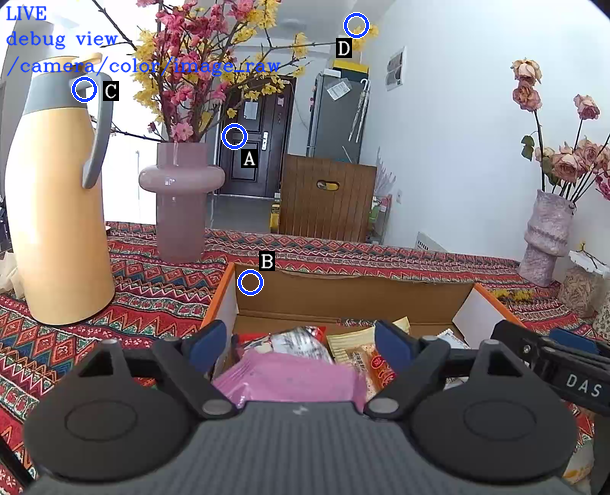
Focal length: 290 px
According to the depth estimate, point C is 0.21 m from the camera.
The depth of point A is 4.36 m.
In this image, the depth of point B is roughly 0.32 m.
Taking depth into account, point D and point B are 3.57 m apart.
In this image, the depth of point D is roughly 2.52 m.
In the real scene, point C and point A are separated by 4.60 m, point to point.
